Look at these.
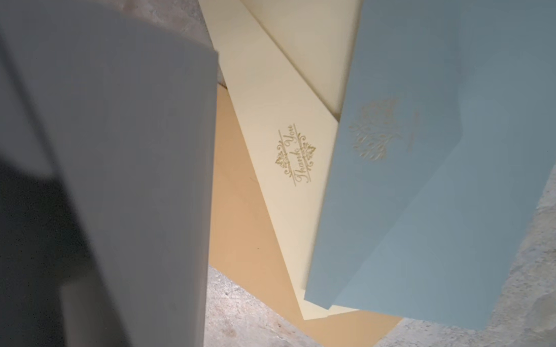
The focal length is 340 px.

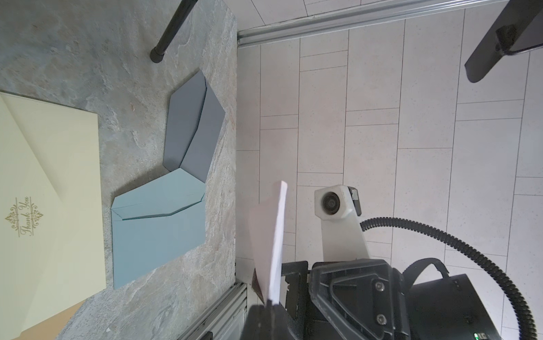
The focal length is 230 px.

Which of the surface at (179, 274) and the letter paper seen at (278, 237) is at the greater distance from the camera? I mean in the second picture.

the surface at (179, 274)

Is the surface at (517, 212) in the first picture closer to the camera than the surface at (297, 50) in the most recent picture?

yes

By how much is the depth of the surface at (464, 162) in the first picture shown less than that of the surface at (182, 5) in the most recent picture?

4.0 cm

